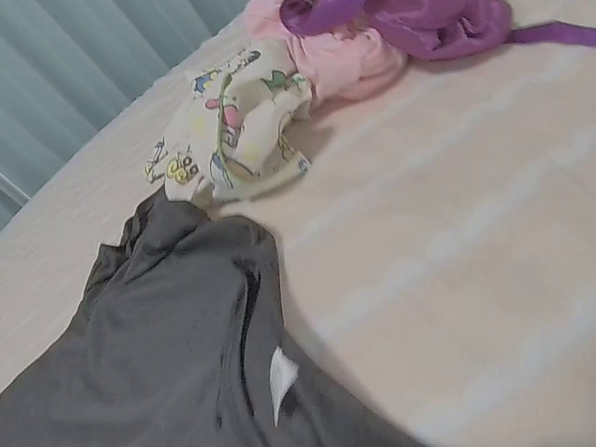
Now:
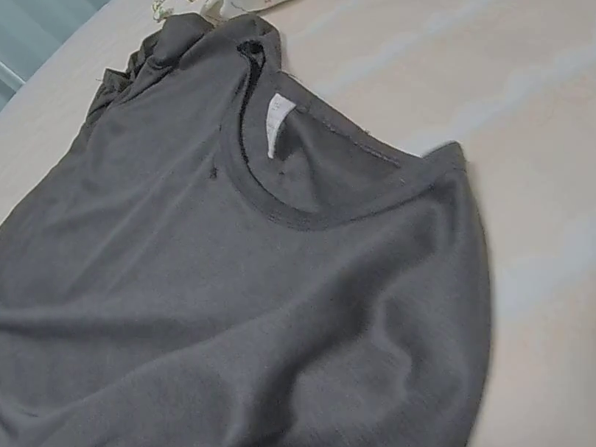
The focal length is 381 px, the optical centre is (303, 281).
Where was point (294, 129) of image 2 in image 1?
[299, 396]
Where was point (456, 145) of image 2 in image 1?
[468, 442]
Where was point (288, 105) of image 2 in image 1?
[291, 370]
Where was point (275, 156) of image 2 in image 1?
[281, 421]
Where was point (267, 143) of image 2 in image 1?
[272, 406]
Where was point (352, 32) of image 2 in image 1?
[351, 246]
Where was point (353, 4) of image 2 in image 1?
[350, 204]
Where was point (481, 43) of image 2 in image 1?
[491, 283]
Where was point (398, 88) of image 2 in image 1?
[405, 343]
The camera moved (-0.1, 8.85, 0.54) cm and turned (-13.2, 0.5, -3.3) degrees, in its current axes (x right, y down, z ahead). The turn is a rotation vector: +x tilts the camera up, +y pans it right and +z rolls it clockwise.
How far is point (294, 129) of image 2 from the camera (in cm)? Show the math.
Match in image 1: (299, 396)
Lens distortion: too large to triangulate
Depth ≈ 18.5 cm
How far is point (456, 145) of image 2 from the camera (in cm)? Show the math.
Match in image 1: (468, 442)
Lens distortion: too large to triangulate
Depth ≈ 14.2 cm
